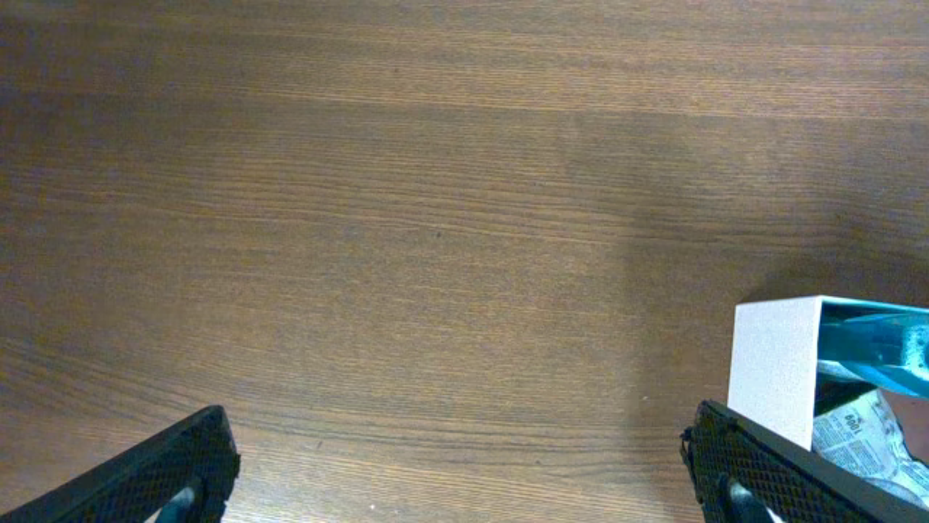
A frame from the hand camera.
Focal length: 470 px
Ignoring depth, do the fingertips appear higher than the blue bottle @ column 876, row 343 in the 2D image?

No

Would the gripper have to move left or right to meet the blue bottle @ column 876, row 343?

Right

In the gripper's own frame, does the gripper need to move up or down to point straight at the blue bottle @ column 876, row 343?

Down

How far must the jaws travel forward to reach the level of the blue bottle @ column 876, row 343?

About 0.112 metres

